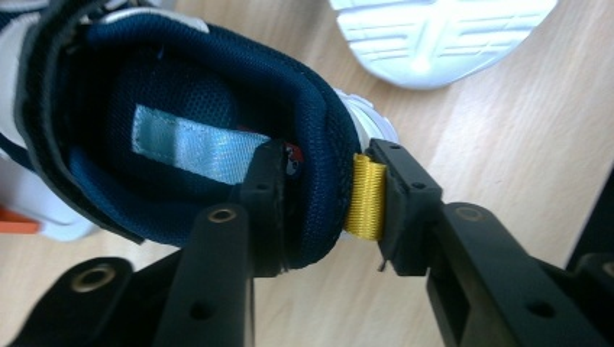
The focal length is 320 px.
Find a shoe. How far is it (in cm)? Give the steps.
Position in the image: (154, 97)
Edge pixels: (145, 239), (232, 33)
Apparent size = √((232 - 145)² + (239 - 33)²) = 224 px
Actual size ≈ 6.9 cm
Depth = focal length · actual size / apparent size = 320 · 6.9 / 224 = 9.9 cm
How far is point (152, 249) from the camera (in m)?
0.193
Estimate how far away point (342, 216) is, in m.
0.097
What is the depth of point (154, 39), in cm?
9.3
